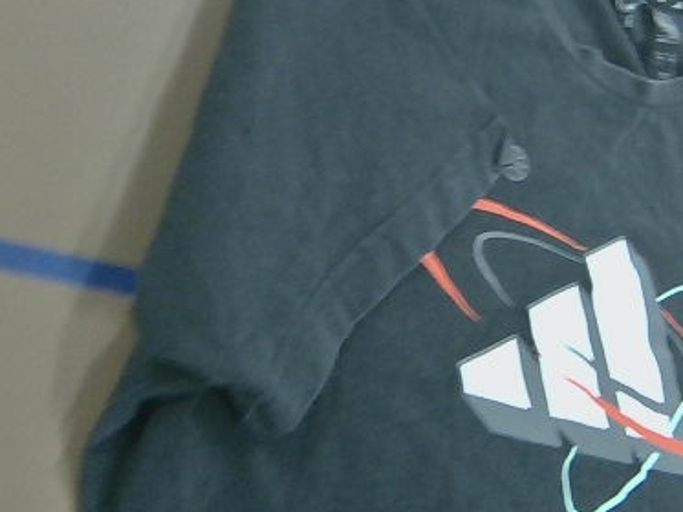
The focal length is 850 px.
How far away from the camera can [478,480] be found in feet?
1.186

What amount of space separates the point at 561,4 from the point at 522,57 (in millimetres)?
50

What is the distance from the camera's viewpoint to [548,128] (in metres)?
0.421

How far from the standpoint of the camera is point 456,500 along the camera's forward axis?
0.352 meters

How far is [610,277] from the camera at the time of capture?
16.92 inches

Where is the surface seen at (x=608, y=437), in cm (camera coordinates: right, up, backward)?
(12.8, -8.7, -41.1)

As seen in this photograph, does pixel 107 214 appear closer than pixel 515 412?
Yes

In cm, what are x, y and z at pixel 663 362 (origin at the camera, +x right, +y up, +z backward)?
(16.8, -5.6, -44.3)

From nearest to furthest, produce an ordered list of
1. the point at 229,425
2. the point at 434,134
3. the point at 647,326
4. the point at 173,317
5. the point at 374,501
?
1. the point at 173,317
2. the point at 229,425
3. the point at 374,501
4. the point at 434,134
5. the point at 647,326

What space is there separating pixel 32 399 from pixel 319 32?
18.2 cm

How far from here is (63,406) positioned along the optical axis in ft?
0.895

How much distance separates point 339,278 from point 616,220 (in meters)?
0.179

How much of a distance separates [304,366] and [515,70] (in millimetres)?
194

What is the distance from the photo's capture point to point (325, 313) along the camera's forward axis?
0.328m

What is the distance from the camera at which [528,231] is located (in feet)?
1.321

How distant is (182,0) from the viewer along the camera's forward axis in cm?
31.8

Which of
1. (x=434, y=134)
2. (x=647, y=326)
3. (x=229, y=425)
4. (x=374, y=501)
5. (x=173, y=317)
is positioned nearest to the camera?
(x=173, y=317)

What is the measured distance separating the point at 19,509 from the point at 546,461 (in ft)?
0.742

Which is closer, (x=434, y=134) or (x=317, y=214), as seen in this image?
(x=317, y=214)

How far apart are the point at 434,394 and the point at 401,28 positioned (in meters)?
0.161

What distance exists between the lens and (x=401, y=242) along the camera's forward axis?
14.06 inches

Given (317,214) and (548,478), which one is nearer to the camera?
(317,214)

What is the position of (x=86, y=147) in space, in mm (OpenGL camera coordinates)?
(-86, 37, -289)
